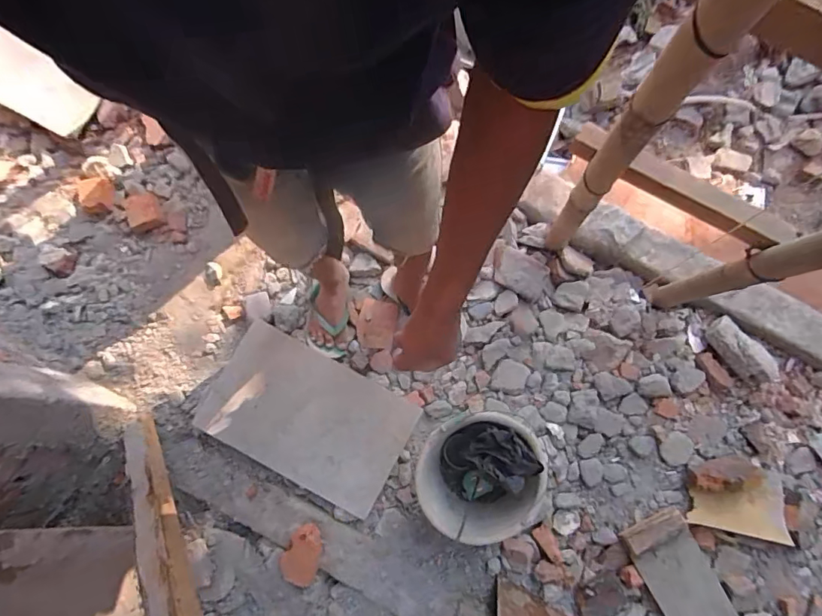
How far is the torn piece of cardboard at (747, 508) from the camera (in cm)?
117.8
